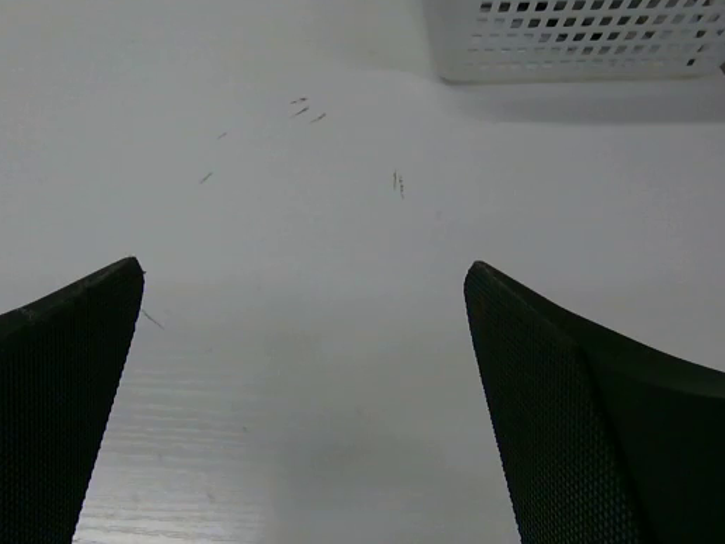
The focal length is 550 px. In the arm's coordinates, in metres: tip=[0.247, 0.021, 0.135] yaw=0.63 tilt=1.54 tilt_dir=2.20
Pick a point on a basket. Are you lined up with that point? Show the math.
Basket: pixel (592, 18)
Going straight down, the gripper lands at: (330, 417)
Error right in the picture ≈ 0.161 m
Error up in the picture ≈ 0.212 m
Picture right, in the arm's axes = (cos(yaw), sin(yaw)) = (cos(0.63), sin(0.63)) = (0.808, 0.589)
Picture up, in the arm's axes = (-sin(yaw), cos(yaw)) = (-0.589, 0.808)
Move = error right * picture right + error up * picture up = 0.161 * (0.808, 0.589) + 0.212 * (-0.589, 0.808) = (0.005, 0.266) m
New position = tip + move = (0.247, 0.021) + (0.005, 0.266) = (0.252, 0.287) m
Distance to move = sqrt(0.005^2 + 0.266^2) = 0.266 m
Lined up (within 0.02 m)? 0.266 >= 0.02, so no
